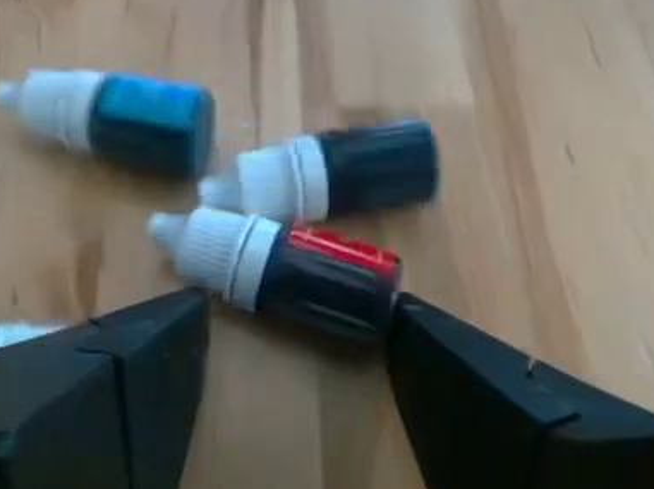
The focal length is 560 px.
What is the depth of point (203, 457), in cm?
9.9
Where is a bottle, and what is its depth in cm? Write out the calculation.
Pixel: (138, 120)
Opposite edges: (98, 155), (110, 74)
Size in the image = √((110 - 98)² + (155 - 74)²) = 82 px
True size ≈ 1.7 cm
Distance from the camera = focal length · true size / size in the image = 560 · 1.7 / 82 = 11.6 cm
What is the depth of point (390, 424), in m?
0.102
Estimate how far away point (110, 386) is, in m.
0.067
